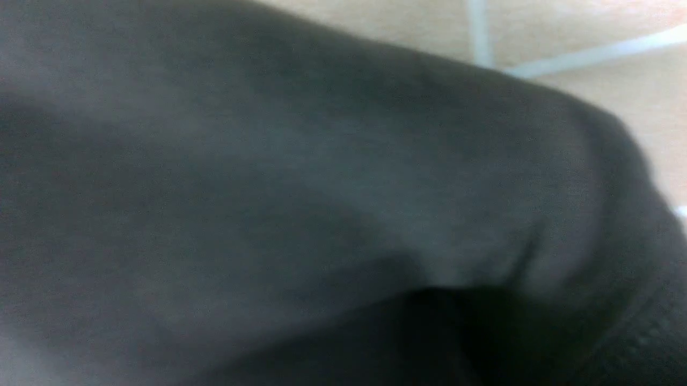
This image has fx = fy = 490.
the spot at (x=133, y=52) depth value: 6.8 centimetres
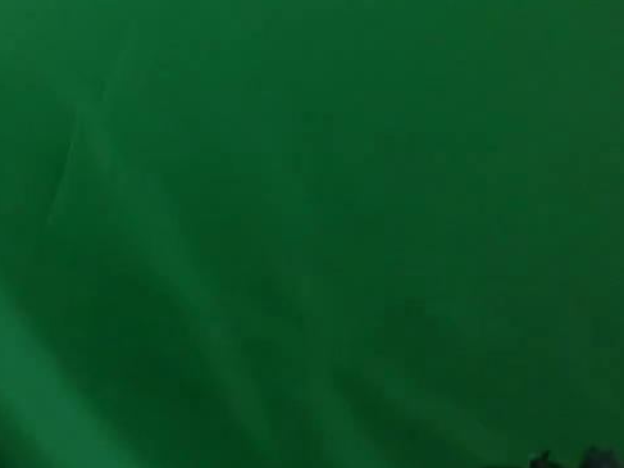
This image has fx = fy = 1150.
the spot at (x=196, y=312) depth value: 67.9 centimetres
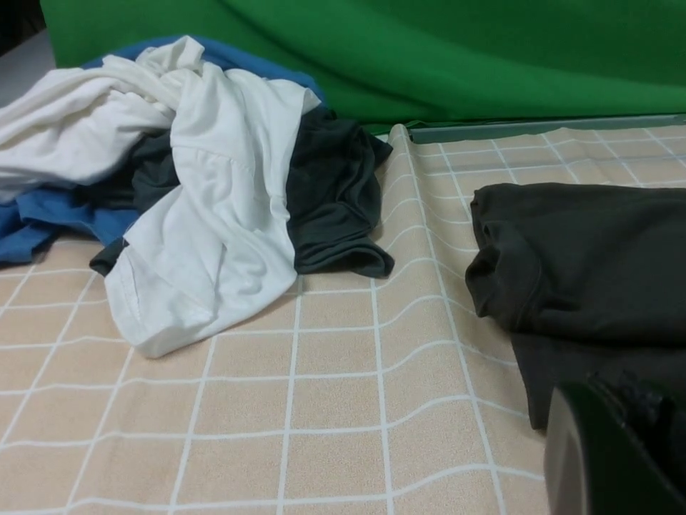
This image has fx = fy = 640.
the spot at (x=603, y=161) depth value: 54.7 centimetres
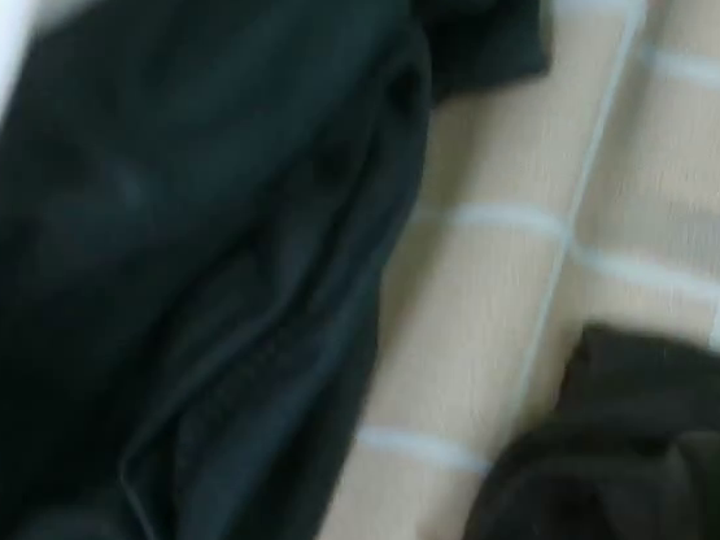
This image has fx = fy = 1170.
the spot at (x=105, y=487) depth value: 18.0 centimetres
